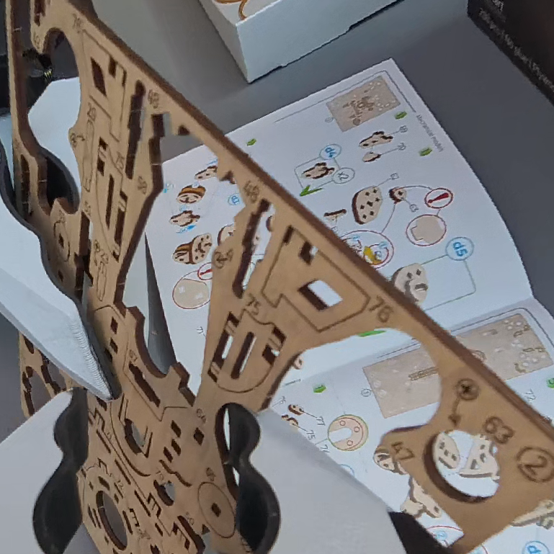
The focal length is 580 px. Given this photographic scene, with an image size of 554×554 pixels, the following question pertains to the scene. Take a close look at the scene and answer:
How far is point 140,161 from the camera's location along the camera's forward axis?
0.130 m

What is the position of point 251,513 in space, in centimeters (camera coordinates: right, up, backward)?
(-0.4, -4.2, -9.8)

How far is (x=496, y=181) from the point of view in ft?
0.953

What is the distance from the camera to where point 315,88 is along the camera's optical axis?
1.136 feet

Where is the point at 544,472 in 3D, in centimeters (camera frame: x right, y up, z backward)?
(3.8, -2.8, -8.6)

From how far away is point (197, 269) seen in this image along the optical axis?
11.14 inches

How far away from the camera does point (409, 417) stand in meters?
0.226

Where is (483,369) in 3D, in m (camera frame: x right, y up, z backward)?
(0.029, -0.014, -0.091)

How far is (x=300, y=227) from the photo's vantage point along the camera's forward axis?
0.104 m

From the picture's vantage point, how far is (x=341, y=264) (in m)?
0.100

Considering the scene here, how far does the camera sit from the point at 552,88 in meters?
0.303

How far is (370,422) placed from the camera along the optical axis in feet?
0.748
